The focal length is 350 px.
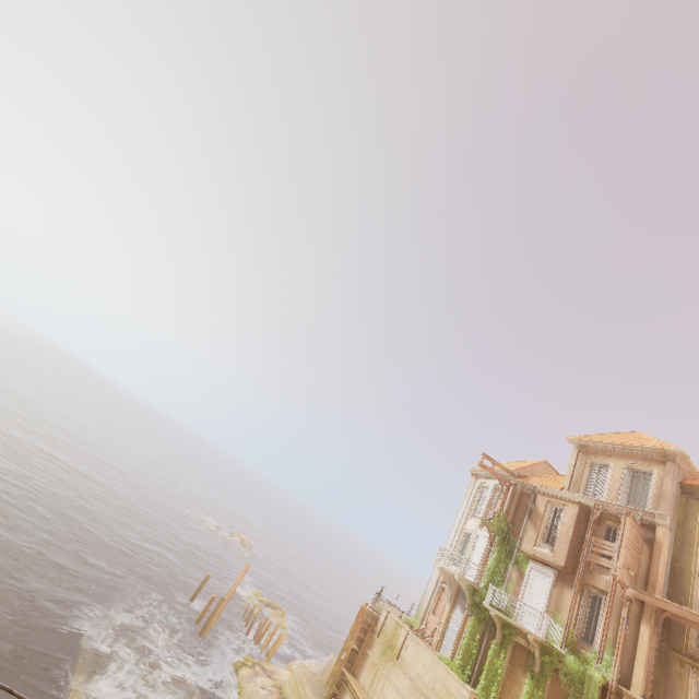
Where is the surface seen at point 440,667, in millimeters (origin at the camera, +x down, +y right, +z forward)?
(15699, 4497, 17234)

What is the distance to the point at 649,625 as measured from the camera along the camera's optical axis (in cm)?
1658

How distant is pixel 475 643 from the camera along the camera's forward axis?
2108cm

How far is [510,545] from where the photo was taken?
2367 cm

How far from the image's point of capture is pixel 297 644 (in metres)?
37.0

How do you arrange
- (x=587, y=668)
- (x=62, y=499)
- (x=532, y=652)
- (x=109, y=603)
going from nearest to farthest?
1. (x=587, y=668)
2. (x=532, y=652)
3. (x=109, y=603)
4. (x=62, y=499)

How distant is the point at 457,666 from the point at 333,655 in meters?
13.4

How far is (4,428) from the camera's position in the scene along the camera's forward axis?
45.6 m

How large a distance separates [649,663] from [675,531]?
6951 mm

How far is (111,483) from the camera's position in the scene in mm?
51406

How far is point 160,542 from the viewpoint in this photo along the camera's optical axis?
40.9 m

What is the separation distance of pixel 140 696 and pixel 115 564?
16028 millimetres

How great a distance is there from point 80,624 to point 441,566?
75.3 feet

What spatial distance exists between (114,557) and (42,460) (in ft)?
69.7

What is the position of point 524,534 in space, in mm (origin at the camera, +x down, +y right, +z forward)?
(12464, 11802, 23531)

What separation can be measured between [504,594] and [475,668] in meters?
4.55

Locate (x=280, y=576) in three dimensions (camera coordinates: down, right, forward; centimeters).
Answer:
(3860, -1181, 5953)

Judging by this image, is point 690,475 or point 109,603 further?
point 109,603

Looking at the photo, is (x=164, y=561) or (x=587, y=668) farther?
(x=164, y=561)

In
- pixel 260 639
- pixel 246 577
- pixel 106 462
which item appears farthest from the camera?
pixel 106 462

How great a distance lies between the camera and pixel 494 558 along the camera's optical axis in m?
23.6

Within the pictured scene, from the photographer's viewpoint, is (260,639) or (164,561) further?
(164,561)

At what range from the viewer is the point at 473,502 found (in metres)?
29.5
